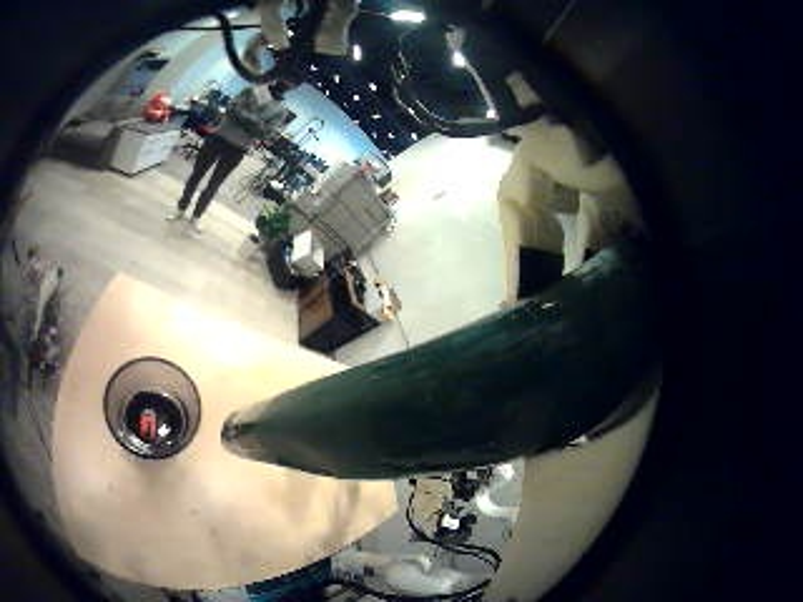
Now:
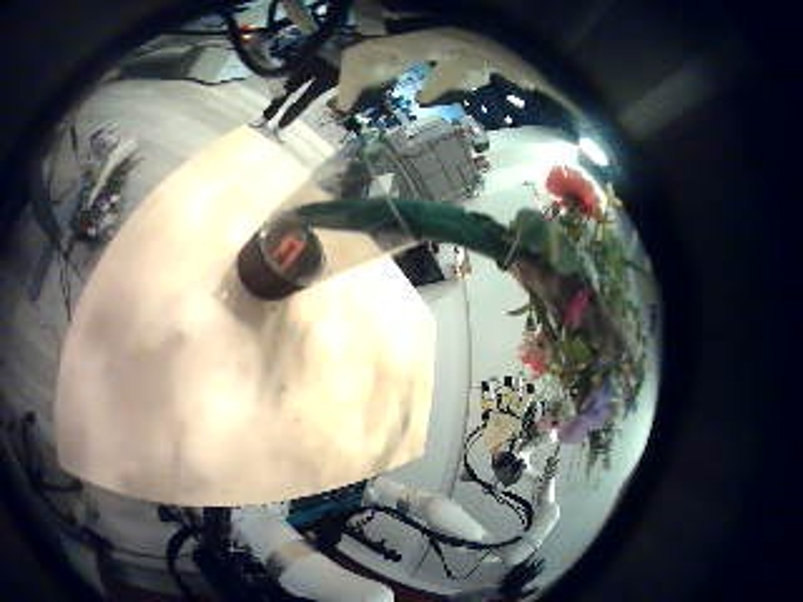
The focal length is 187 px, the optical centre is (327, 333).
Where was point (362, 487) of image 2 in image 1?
[327, 564]
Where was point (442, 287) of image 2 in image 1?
[379, 331]
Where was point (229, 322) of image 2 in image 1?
[136, 472]
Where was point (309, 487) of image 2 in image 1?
[251, 576]
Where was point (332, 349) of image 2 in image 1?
[230, 471]
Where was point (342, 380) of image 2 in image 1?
[249, 493]
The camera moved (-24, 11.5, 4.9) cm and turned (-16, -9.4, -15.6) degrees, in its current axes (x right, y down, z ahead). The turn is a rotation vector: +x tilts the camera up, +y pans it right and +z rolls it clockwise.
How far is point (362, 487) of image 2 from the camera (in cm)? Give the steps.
Match in image 1: (327, 564)
Lens distortion: too large to triangulate
Estimated depth ≈ 50.6 cm
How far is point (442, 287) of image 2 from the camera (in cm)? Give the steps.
Match in image 1: (379, 331)
Lens distortion: too large to triangulate
Estimated depth ≈ 151.3 cm
